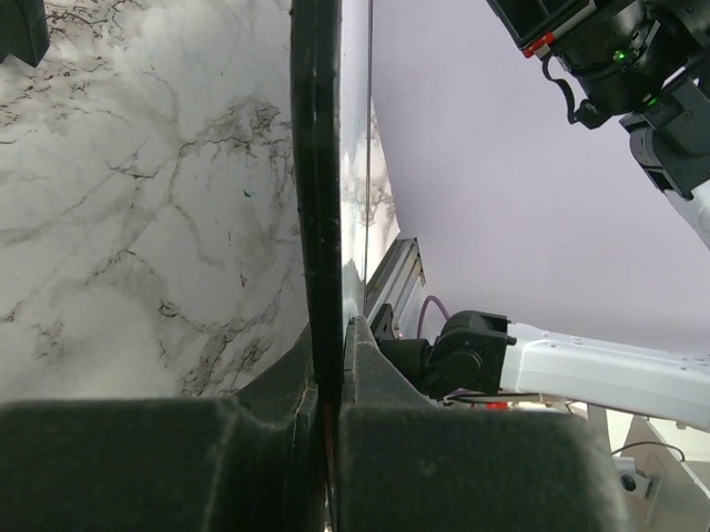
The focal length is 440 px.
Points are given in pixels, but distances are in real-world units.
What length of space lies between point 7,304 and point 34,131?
2.67 inches

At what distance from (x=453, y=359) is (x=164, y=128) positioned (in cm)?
32.1

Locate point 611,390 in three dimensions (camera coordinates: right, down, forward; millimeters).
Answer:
(232, 109, 393)

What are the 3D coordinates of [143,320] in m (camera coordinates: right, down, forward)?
(-0.104, 0.024, 0.209)

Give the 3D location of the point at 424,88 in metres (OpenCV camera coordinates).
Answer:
(0.099, -0.273, 0.644)

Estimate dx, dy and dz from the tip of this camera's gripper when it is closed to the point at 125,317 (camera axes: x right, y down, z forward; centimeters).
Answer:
(-10.1, 0.3, 5.0)

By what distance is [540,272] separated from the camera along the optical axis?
71.5cm

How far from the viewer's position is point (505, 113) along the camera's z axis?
2.065ft

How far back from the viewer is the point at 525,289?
0.74 metres

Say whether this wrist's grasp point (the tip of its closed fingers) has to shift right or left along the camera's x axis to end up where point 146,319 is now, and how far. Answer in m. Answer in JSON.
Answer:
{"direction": "left", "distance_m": 0.096}

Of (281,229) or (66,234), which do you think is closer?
(66,234)

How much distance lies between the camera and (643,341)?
0.72 m

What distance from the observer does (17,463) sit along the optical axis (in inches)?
1.23

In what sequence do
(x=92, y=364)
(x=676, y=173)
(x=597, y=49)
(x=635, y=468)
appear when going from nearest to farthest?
(x=92, y=364) → (x=597, y=49) → (x=676, y=173) → (x=635, y=468)

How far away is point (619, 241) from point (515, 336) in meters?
0.36

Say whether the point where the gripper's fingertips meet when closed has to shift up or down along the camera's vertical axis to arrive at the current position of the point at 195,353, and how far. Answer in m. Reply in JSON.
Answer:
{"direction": "down", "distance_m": 0.026}

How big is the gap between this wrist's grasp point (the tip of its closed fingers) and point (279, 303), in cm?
18.4

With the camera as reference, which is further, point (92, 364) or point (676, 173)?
point (676, 173)

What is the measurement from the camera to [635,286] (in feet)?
2.24

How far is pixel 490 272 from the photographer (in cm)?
74.0

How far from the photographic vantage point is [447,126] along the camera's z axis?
65.8 centimetres

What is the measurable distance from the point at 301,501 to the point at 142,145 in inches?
8.08

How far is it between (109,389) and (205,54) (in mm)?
207

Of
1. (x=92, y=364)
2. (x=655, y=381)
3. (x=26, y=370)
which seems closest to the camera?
(x=26, y=370)

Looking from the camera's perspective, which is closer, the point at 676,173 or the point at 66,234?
the point at 66,234

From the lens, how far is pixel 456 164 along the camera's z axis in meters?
0.68

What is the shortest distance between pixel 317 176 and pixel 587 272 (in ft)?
2.41
